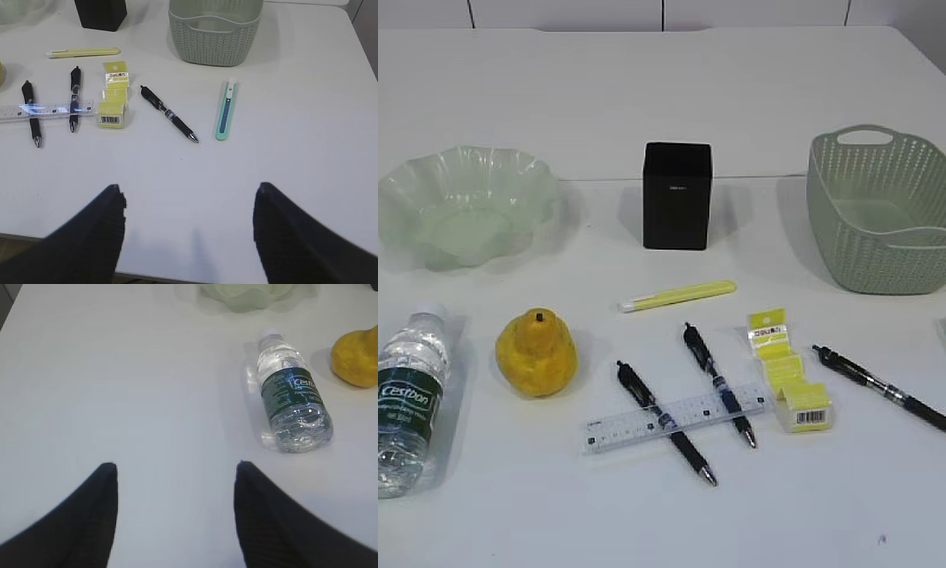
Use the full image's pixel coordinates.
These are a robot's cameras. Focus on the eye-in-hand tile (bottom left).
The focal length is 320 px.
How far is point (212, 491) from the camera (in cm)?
35.3
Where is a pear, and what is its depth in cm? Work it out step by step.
Location: (358, 356)
Opposite edges: (354, 331), (354, 385)
Span in the image = 385 - 331 = 54 px
Actual span ≈ 6.8 cm
Depth = focal length * actual span / span in the image = 320 * 6.8 / 54 = 40.3 cm
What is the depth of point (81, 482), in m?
0.372
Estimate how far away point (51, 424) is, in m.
0.426
